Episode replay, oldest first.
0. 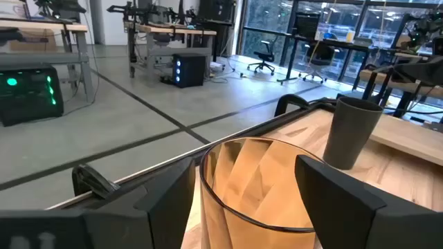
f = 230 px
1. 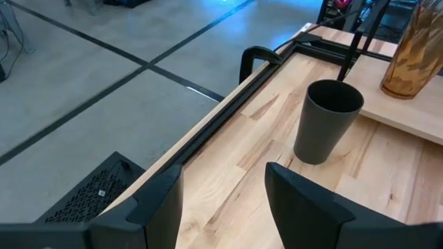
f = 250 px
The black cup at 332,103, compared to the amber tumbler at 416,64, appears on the left side in the image.
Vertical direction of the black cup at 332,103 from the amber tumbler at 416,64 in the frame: down
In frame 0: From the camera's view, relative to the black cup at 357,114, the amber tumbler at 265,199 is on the left.
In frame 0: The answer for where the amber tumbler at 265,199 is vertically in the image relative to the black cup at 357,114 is down.
